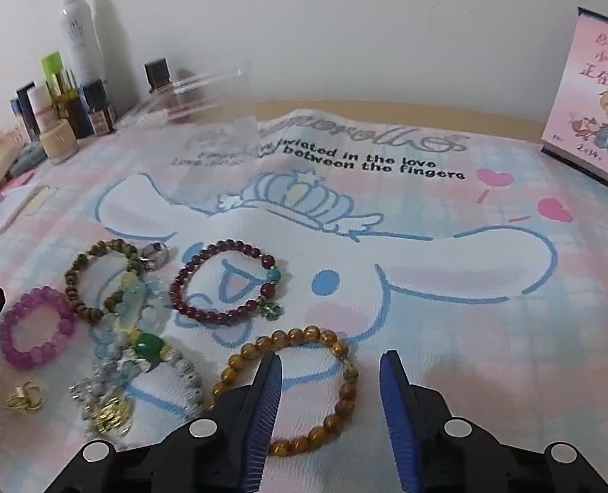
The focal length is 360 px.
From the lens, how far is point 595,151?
0.752 feet

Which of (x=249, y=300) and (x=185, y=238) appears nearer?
(x=249, y=300)

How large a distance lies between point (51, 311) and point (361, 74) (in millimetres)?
405

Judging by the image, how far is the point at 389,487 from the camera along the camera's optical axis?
0.366 ft

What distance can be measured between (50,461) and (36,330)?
9.6cm

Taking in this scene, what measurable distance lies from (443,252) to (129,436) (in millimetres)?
193

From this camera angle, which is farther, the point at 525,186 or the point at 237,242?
the point at 525,186

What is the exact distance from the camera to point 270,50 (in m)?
0.413

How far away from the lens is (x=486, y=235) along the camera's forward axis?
8.26 inches

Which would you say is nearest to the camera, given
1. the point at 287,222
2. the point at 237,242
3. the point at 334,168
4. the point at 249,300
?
the point at 249,300

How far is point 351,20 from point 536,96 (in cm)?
24.2

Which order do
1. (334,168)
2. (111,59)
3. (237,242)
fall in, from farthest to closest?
(111,59), (334,168), (237,242)

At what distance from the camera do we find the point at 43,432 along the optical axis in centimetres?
13.5

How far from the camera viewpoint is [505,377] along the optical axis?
0.453 ft

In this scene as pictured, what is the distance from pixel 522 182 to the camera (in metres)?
0.249

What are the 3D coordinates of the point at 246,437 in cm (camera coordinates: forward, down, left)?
(7.4, 4.3, 1.4)

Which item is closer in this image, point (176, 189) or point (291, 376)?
point (291, 376)

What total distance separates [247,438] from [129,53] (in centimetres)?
56.1

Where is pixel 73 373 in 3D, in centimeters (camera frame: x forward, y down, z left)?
(16.2, 6.7, 12.9)

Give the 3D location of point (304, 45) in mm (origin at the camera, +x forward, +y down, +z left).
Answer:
(399, -249, 3)

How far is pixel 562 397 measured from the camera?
0.122 metres

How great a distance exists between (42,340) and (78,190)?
19.4 cm

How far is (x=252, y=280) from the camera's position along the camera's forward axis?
0.197m
